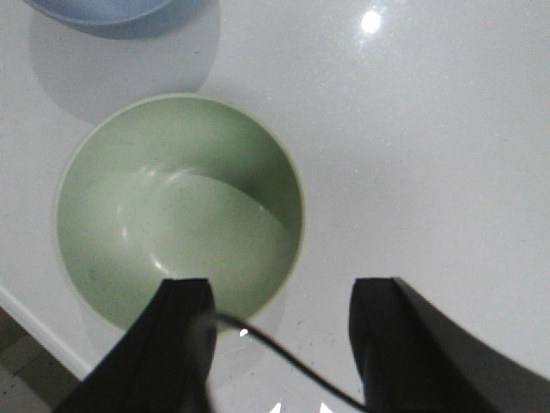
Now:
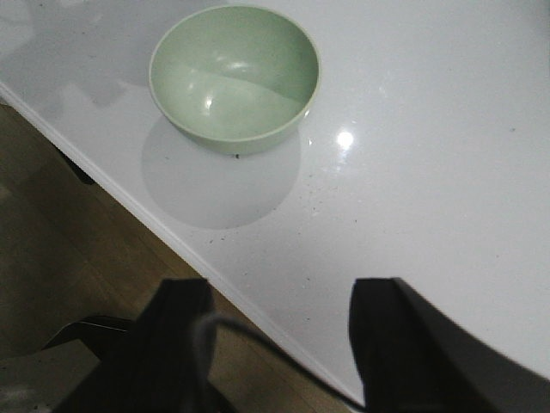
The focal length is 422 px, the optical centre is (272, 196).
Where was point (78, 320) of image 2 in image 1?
hidden
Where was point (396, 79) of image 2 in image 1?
[420, 161]
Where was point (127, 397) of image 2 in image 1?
on the gripper
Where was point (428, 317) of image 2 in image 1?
on the gripper
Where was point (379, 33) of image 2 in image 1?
[398, 78]
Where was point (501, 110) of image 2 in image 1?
out of view
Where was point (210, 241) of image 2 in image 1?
out of view
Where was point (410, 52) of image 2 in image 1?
[443, 112]
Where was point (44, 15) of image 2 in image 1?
out of view
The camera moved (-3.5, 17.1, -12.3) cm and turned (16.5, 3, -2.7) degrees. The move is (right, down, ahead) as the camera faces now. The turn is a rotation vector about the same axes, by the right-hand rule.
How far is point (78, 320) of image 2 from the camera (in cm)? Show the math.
In image 1: hidden, so can't triangulate
Depth by eye ≈ 97.8 cm
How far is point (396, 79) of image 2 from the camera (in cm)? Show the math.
In image 1: (420, 161)
Lens distortion: small
With the camera's turn undone = (420, 161) rotated by (-16.5, -3, 2.7) degrees = (397, 290)
Parallax in y = 290 - 79 = 211 px
Pixels from centre = 290 - 196 = 94 px
Depth = (focal length · move down - pixels from centre · move ahead) / parallax = (422 · 17.1 - 94 · (-12.3)) / 211 = (7216.2 - (-1156.2)) / 211 = 8372.4 / 211 = 39.7 cm
